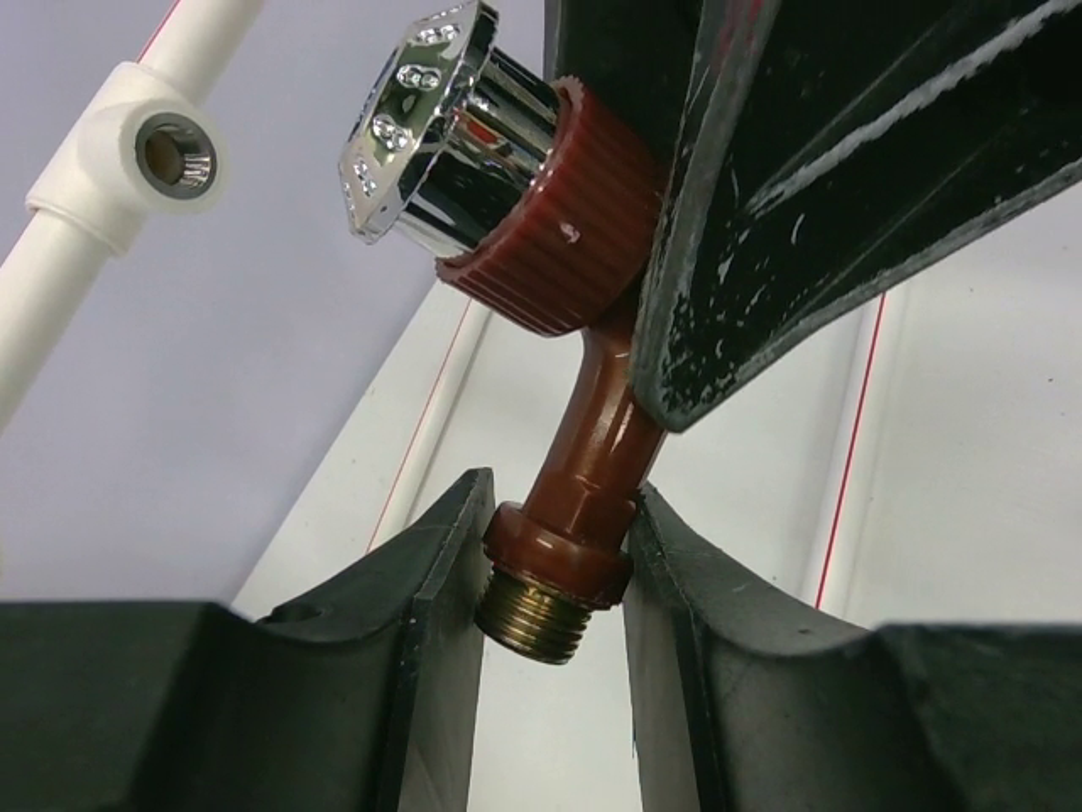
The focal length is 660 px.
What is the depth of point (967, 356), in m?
0.426
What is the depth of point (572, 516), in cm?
11.3
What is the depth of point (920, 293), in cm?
45.8
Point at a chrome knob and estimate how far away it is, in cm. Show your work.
Pixel: (452, 134)
Endpoints: (372, 93), (532, 181)
Size in pixels = √((532 - 372)² + (181 - 93)²) = 183 px
Actual size ≈ 2.9 cm
Depth = focal length · actual size / size in pixels = 660 · 2.9 / 183 = 10.5 cm
